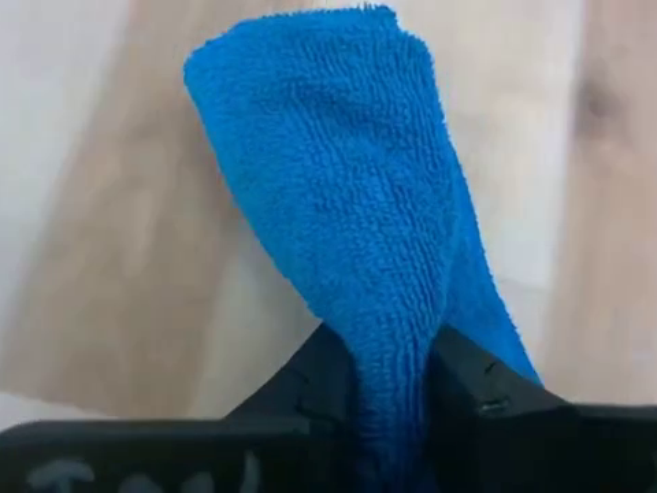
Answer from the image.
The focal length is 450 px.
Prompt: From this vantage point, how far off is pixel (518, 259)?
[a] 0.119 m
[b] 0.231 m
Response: a

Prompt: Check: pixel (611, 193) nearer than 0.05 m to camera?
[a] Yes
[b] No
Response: b

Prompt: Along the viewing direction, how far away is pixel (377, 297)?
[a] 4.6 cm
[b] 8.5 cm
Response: b

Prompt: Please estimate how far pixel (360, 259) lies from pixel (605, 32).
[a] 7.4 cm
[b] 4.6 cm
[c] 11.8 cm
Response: c

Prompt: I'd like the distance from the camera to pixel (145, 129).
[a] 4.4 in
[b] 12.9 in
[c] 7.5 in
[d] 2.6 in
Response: a

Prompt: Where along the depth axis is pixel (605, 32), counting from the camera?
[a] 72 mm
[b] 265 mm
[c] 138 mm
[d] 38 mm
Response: c

